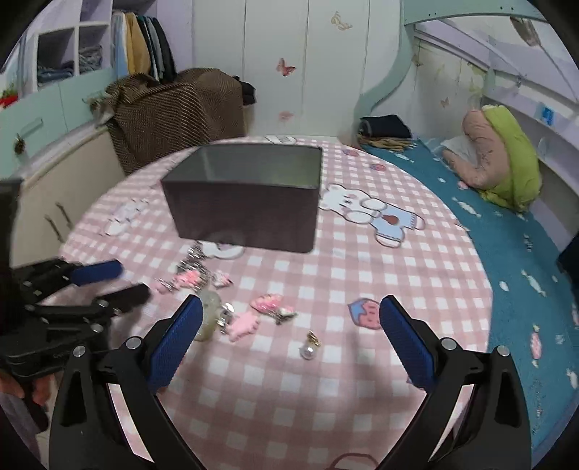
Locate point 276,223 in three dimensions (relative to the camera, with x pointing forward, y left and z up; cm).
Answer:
(18.4, 1.0, 1.0)

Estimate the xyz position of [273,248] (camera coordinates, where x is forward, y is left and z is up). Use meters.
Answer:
(0.204, 0.015, -0.012)

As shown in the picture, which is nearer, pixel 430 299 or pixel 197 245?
pixel 430 299

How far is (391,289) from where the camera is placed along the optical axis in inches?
6.71

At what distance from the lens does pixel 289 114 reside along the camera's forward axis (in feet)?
4.459

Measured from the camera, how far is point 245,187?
16.4 cm

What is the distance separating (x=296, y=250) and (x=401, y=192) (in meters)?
0.195

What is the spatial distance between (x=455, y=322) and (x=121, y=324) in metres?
0.278

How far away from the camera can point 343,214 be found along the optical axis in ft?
0.813

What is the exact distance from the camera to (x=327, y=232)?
0.739 feet

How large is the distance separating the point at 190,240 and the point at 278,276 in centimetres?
10.1

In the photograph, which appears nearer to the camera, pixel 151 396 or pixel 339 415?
pixel 151 396

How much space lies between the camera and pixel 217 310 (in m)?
0.155

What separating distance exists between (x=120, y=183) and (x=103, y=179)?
608 millimetres

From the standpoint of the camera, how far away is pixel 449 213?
258 mm

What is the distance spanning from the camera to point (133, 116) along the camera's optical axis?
649 millimetres

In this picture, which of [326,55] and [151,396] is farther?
[326,55]

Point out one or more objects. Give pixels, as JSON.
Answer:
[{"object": "teal sheet", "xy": [507, 231]}]
